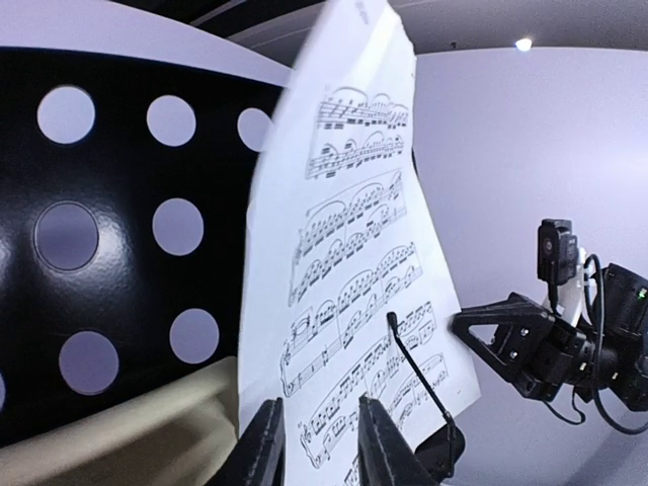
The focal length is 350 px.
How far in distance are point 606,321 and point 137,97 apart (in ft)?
1.248

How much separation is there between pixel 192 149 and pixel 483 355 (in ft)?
0.864

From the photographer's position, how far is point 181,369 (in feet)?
0.388

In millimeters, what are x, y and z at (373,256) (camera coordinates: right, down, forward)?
(32, 11, 208)

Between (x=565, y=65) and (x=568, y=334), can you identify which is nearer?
(x=568, y=334)

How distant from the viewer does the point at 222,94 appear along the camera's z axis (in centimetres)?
14.2

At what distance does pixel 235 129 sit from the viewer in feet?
0.480

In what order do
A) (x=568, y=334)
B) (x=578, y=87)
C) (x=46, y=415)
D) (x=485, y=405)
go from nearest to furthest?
(x=46, y=415) → (x=568, y=334) → (x=578, y=87) → (x=485, y=405)

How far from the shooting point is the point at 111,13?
36.4cm

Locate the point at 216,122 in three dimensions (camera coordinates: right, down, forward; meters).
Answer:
(-0.045, -0.050, 0.139)

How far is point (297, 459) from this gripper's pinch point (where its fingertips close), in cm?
6.9

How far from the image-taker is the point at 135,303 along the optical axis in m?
0.109

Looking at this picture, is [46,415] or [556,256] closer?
[46,415]

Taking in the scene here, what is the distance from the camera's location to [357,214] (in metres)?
0.195

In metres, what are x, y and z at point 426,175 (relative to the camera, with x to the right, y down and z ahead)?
(0.208, -0.123, 0.652)

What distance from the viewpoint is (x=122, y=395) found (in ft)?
0.327

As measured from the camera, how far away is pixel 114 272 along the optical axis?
0.344 feet

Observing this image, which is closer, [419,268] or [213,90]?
[213,90]

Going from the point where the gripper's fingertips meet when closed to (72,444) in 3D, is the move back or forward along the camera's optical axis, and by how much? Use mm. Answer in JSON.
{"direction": "back", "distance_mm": 20}

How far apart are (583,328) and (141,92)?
13.99 inches

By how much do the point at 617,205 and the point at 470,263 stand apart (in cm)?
30.8

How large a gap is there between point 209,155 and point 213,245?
0.123 ft

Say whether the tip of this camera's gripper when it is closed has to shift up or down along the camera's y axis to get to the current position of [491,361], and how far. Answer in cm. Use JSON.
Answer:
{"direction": "down", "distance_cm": 5.3}

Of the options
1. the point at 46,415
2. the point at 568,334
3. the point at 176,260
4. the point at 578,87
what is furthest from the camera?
the point at 578,87

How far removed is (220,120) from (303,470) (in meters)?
0.166

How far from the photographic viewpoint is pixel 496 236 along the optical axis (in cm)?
58.6

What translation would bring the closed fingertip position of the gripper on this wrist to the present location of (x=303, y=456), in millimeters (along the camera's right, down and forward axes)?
(-9, 52, 49)
